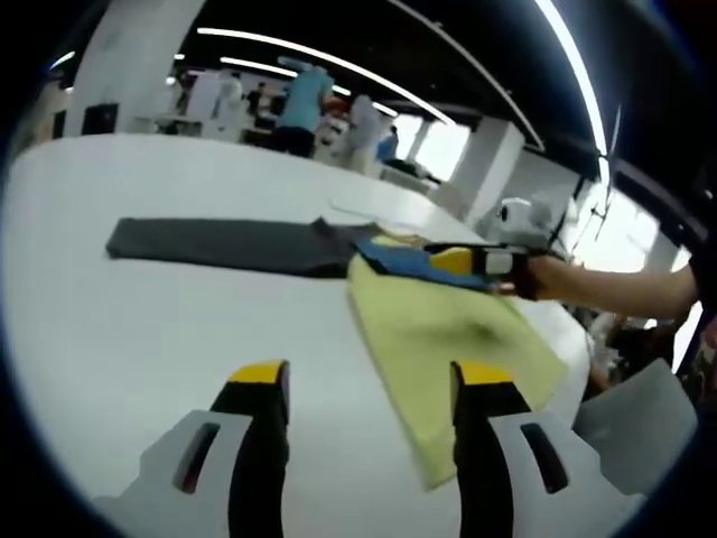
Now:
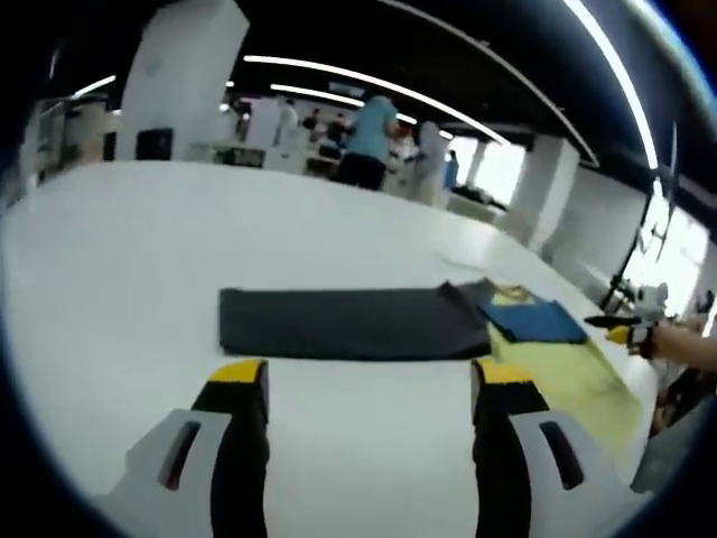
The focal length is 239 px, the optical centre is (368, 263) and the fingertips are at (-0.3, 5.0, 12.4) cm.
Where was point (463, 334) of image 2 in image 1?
[320, 257]
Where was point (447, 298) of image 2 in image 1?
[317, 231]
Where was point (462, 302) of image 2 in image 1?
[331, 235]
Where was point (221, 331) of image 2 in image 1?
[111, 244]
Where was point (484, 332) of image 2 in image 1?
[344, 259]
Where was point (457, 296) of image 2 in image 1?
[328, 230]
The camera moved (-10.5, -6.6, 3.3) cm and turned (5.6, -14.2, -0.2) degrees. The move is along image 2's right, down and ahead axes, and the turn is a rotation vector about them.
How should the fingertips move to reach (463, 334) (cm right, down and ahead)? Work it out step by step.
Match in image 1: (320, 257)
Lens distortion: too large to triangulate
Depth ≈ 27.5 cm
Right of the camera ≈ 12.0 cm
Down from the camera ≈ 9.0 cm
From the fingertips = (right, down, depth) − fingertips = (12.0, 9.0, 27.5) − (-0.3, 5.0, 12.4) = (12.3, 4.0, 15.1) cm
Between the fingers? no
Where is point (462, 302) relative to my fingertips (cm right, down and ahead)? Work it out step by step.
Match in image 1: (331, 235)
Lens distortion: too large to triangulate
Depth ≈ 34.4 cm
Right of the camera ≈ 14.5 cm
Down from the camera ≈ 5.9 cm
From the fingertips = (right, down, depth) − fingertips = (14.5, 5.9, 34.4) − (-0.3, 5.0, 12.4) = (14.8, 0.9, 22.0) cm
Between the fingers? no
